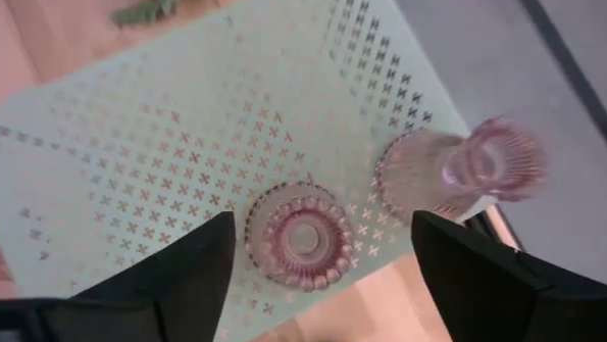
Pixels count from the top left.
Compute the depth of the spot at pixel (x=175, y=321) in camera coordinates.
6.4 cm

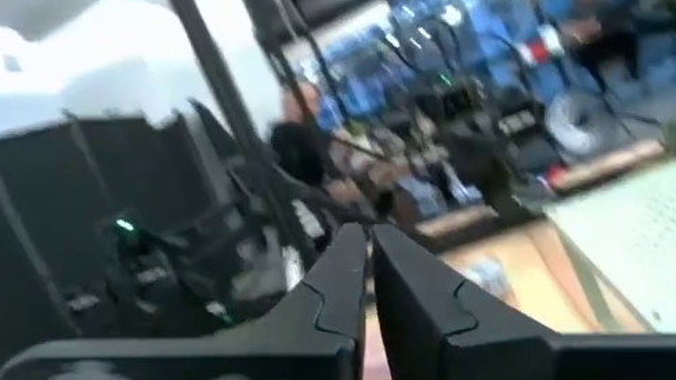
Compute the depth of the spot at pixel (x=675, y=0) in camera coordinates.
371.6 cm

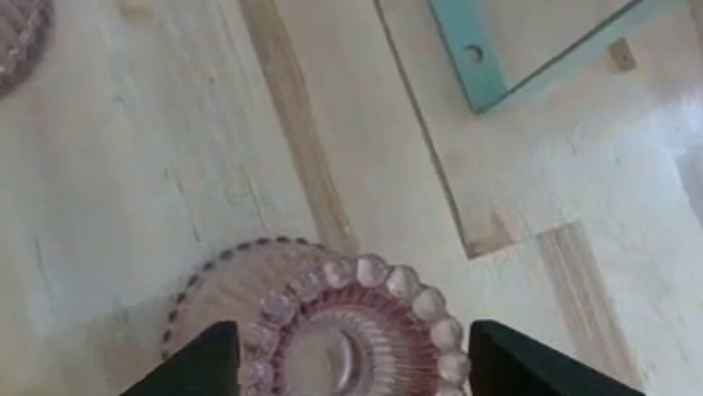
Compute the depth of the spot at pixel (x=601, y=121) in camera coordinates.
23.0 cm

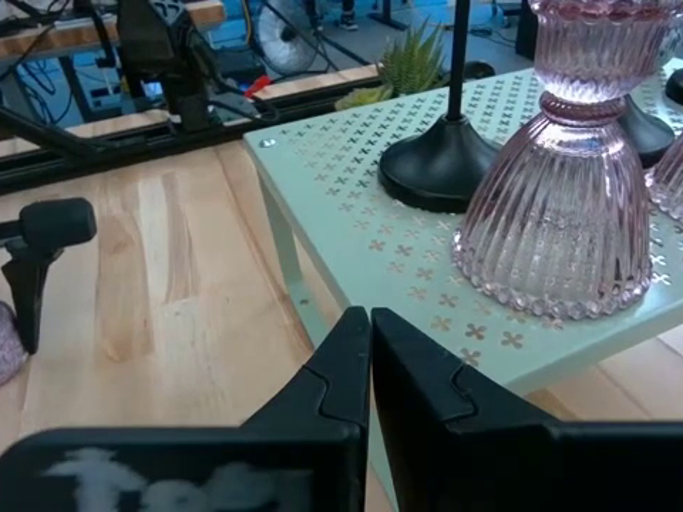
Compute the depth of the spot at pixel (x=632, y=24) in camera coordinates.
11.4 cm

